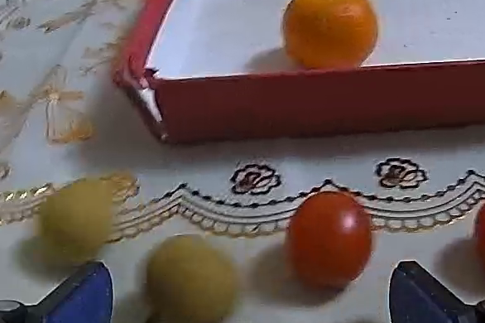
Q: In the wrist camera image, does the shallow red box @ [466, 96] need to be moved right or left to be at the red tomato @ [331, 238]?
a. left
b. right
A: a
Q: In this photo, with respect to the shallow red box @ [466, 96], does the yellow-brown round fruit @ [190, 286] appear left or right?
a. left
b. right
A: a
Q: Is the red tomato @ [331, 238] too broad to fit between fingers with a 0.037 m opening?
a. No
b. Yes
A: a
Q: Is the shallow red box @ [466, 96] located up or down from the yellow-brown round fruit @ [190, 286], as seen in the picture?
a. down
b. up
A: b
